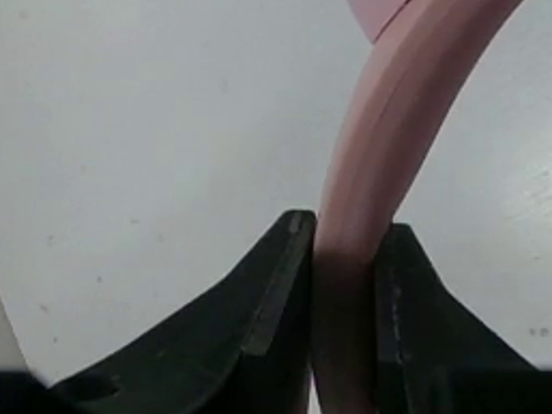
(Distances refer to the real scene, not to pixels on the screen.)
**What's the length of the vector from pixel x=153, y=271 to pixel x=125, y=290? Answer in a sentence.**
The vector from pixel x=153, y=271 to pixel x=125, y=290 has a length of 3 cm.

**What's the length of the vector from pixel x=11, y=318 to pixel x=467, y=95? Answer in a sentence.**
The vector from pixel x=11, y=318 to pixel x=467, y=95 has a length of 41 cm.

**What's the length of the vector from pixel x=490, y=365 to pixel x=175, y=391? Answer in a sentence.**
The vector from pixel x=490, y=365 to pixel x=175, y=391 has a length of 3 cm.

